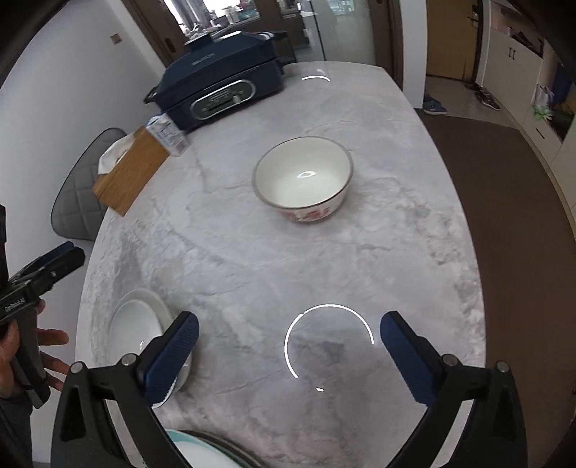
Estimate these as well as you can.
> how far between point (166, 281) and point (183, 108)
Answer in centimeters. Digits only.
38.3
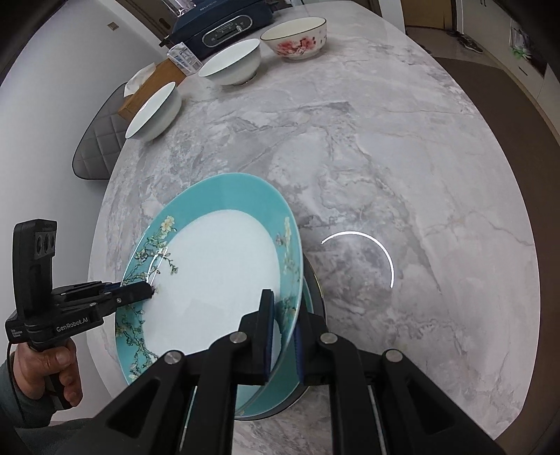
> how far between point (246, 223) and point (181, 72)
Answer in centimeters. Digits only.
60.5
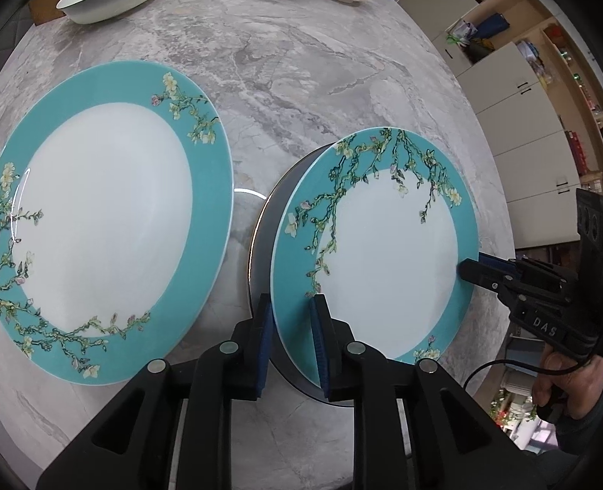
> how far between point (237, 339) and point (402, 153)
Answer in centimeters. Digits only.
14.7
